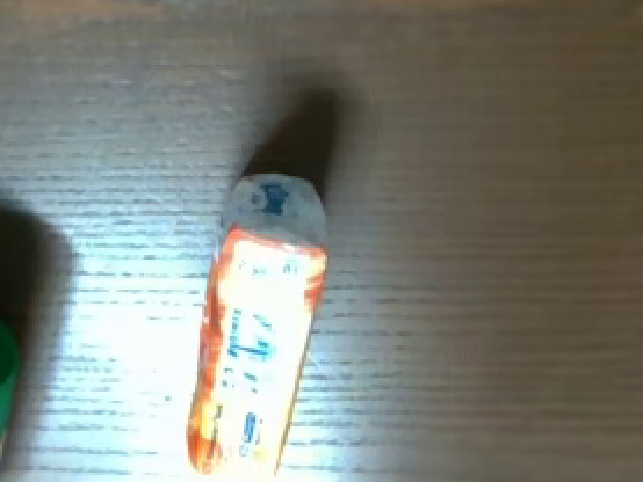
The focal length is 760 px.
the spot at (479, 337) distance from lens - 26cm.
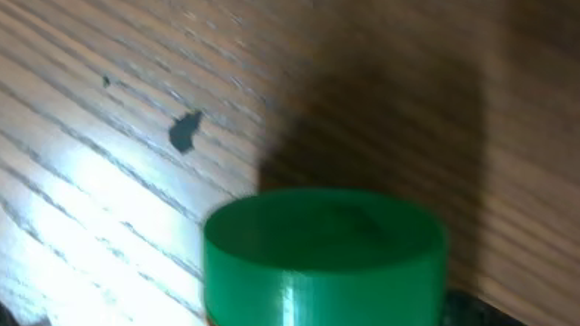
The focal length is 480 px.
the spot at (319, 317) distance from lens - 10cm.
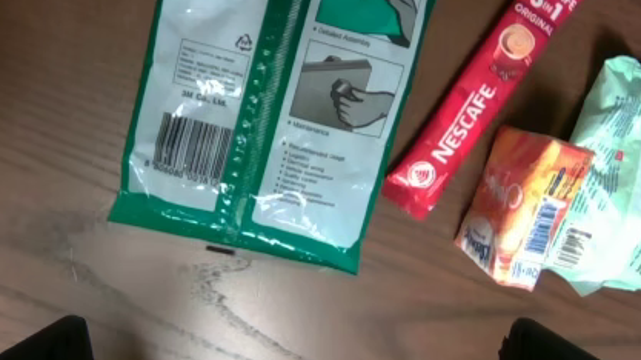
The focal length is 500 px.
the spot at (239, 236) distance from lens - 27cm.
